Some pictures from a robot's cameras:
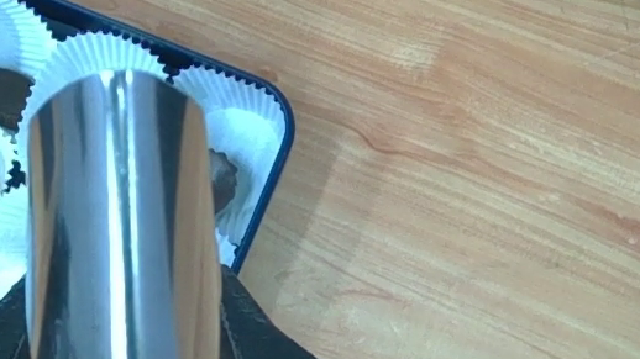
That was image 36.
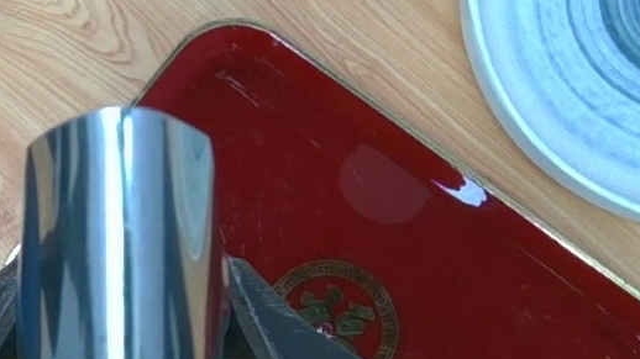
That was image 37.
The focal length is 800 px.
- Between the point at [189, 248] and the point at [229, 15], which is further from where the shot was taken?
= point at [229, 15]
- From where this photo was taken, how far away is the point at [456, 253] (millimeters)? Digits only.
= 346
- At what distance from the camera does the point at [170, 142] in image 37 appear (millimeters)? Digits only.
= 114
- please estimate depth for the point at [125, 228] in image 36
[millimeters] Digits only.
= 106
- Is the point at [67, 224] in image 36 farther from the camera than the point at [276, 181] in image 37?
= Nope
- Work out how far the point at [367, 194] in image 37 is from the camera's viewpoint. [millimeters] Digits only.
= 347
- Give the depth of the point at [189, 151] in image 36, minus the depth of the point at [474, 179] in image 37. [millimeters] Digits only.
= -225
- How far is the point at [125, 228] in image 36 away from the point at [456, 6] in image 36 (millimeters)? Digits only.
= 310
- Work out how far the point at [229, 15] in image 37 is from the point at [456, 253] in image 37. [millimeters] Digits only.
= 140
